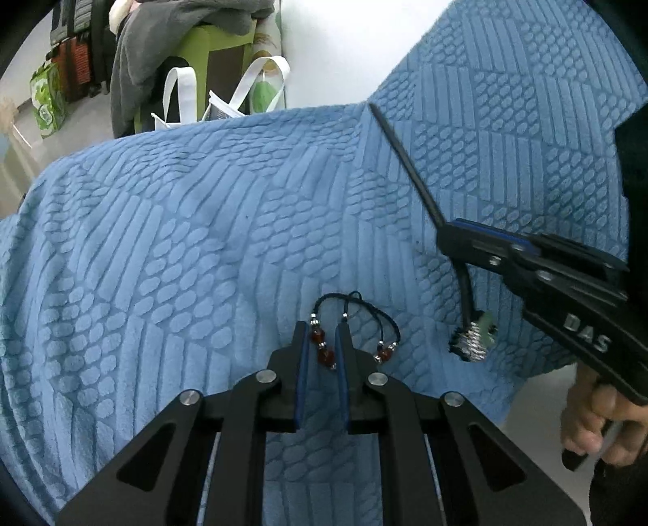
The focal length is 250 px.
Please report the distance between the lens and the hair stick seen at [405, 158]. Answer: ~19.7 centimetres
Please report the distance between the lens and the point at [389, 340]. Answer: ~14.1 centimetres
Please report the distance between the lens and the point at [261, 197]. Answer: ~15.6 centimetres
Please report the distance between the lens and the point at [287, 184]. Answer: ~16.8 centimetres
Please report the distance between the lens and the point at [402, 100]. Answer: ~19.0 centimetres
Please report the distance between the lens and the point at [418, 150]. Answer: ~19.2 centimetres
